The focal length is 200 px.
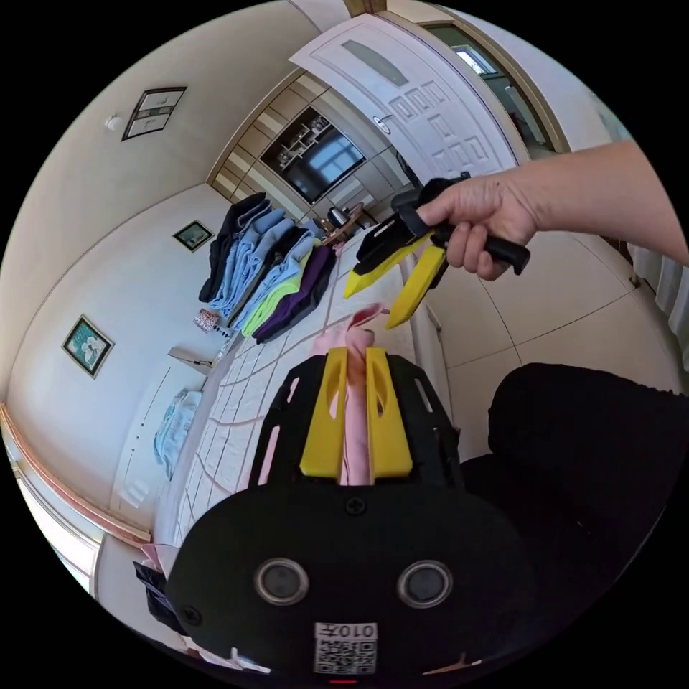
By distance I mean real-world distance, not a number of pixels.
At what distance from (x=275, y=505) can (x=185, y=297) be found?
8.412 feet

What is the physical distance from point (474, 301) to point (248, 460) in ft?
3.697

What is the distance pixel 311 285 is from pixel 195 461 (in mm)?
833

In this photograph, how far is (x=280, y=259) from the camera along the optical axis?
1.556 ft

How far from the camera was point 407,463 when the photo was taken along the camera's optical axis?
62mm

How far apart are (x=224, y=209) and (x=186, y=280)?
1538 millimetres

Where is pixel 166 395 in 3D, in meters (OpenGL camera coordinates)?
(-1.644, -0.410, -1.382)

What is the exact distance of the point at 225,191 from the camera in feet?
7.721

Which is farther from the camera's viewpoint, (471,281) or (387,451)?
(471,281)

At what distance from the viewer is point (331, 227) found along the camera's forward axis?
1910 mm

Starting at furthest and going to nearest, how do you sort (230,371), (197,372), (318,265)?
(197,372) → (230,371) → (318,265)

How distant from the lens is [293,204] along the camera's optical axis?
260.5 centimetres

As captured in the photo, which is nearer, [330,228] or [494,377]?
[494,377]

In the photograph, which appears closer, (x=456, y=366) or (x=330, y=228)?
(x=456, y=366)

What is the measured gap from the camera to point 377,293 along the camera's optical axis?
38.5cm

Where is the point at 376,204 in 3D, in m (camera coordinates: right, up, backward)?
(0.446, 2.142, -2.483)

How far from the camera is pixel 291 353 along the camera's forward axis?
458 mm

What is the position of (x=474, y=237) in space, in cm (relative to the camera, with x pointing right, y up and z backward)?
(11.0, 9.6, -13.6)

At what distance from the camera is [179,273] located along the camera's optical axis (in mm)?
1762

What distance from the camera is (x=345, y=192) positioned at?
2440mm

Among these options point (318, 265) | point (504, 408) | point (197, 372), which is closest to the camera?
point (504, 408)

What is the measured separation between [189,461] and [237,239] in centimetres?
98.1

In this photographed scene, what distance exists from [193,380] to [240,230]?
1765mm
